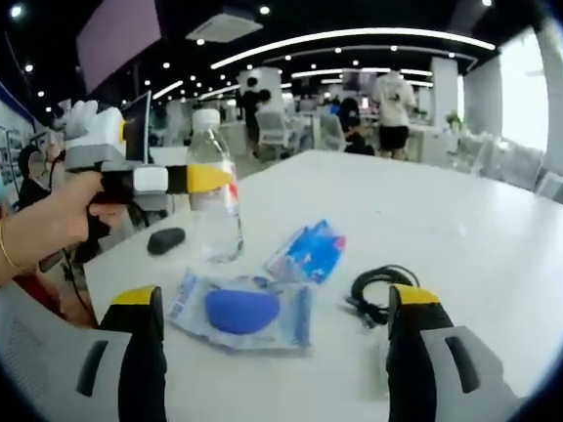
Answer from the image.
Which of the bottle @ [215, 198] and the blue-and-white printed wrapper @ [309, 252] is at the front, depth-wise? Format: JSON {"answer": "bottle"}
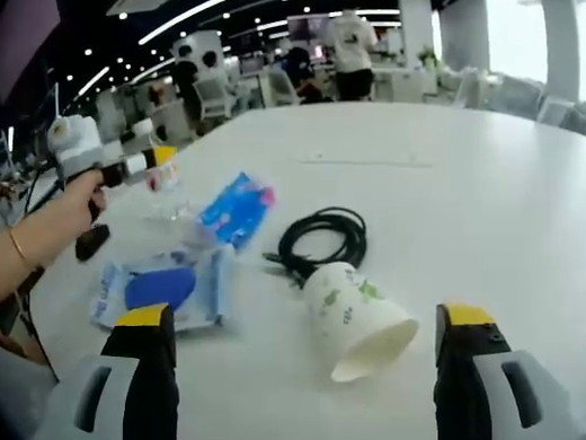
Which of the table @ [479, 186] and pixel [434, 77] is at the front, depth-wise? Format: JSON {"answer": "table @ [479, 186]"}
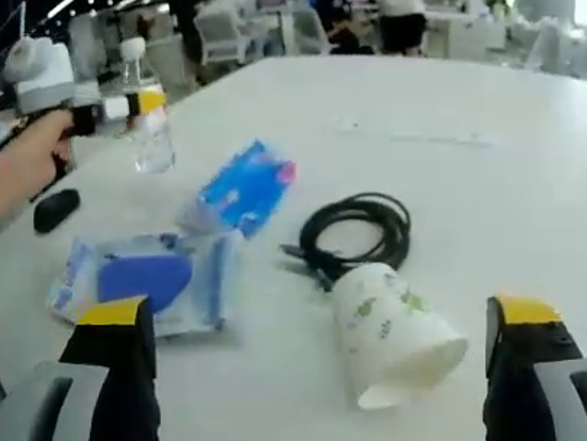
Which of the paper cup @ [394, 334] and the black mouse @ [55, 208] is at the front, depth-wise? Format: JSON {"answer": "paper cup"}
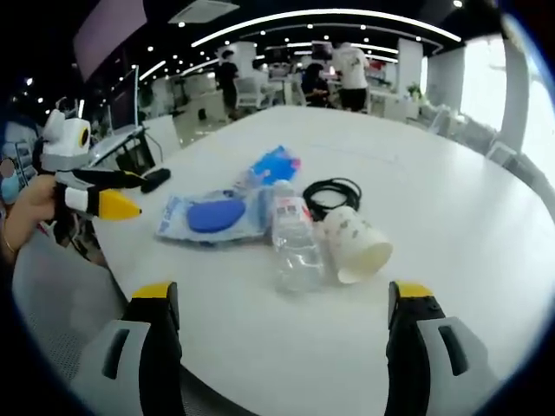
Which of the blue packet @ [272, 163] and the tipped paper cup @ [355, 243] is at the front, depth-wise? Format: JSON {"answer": "tipped paper cup"}
